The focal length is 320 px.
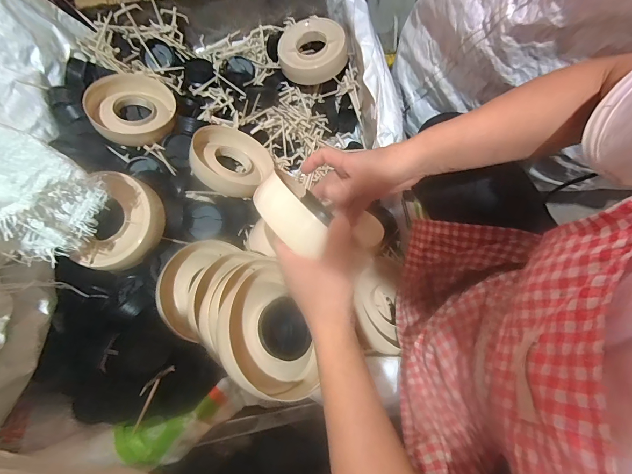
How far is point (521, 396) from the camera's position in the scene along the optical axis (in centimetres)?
25.5

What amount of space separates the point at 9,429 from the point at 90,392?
96 mm

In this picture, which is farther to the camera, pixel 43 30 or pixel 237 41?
pixel 237 41

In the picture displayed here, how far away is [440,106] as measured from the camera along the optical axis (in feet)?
2.030

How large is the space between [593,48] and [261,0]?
0.746m

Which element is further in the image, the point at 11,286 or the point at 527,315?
the point at 11,286

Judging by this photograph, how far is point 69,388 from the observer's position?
0.508m

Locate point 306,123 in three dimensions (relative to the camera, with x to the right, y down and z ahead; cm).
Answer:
(-2.3, -25.7, 73.5)

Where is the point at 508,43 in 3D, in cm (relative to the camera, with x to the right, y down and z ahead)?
(24.2, -24.3, 40.9)

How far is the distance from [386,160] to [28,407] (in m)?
0.609

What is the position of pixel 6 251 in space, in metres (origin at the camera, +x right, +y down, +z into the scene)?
(-0.377, 0.017, 0.395)

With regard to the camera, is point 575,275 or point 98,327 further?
point 98,327

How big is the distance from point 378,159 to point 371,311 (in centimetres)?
27.9

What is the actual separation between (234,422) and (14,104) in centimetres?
67.1

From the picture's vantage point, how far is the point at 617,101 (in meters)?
0.248

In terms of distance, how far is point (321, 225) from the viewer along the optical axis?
1.020 ft

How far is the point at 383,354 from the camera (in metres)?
0.490

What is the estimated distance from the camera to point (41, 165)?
1.293 ft

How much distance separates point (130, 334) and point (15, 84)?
50.7 centimetres

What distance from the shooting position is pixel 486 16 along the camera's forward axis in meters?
0.422

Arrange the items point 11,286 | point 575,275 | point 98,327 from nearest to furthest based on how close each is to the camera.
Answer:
point 575,275 < point 11,286 < point 98,327

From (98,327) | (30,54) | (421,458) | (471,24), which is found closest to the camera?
(421,458)

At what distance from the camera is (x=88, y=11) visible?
28.06 inches
